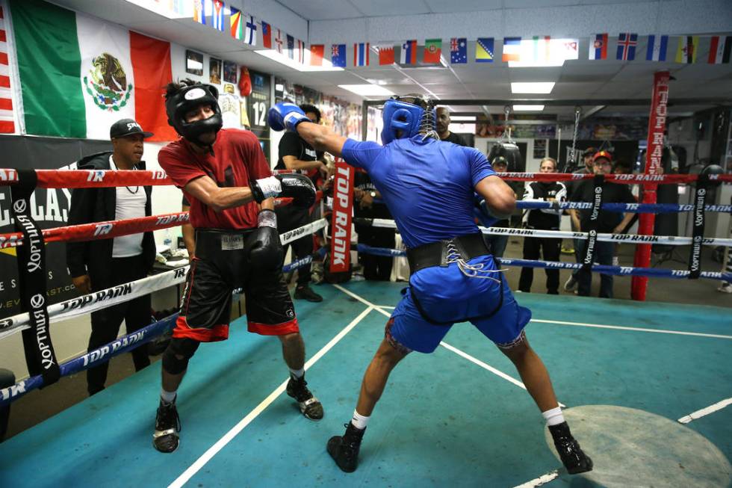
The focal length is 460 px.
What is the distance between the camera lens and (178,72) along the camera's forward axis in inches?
245

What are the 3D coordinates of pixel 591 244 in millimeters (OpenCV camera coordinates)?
(1986, 7, 4086)

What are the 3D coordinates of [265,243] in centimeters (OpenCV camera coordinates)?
(-43, 0, 197)

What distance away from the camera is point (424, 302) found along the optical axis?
172 cm

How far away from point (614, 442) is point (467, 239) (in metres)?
1.20

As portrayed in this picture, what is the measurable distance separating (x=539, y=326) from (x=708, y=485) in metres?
1.82

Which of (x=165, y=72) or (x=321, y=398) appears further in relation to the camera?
(x=165, y=72)

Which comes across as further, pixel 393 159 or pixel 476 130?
pixel 476 130

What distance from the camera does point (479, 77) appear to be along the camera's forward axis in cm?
873

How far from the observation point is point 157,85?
5.79 meters

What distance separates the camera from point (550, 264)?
4.24m

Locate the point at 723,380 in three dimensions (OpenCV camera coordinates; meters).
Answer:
(2.09, 0.80, 2.71)

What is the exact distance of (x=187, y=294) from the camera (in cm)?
204

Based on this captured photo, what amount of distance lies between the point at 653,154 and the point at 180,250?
5484mm

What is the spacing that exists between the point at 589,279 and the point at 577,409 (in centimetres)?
248

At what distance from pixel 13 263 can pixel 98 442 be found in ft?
8.86

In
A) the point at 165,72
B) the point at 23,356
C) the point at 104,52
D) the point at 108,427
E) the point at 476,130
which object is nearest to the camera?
the point at 108,427

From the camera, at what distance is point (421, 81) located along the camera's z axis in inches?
364

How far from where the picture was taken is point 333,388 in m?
2.55

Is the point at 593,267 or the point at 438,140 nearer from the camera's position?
the point at 438,140

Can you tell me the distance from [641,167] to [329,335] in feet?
41.2

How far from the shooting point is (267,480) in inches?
71.4

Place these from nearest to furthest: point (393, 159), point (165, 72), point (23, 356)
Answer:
1. point (393, 159)
2. point (23, 356)
3. point (165, 72)
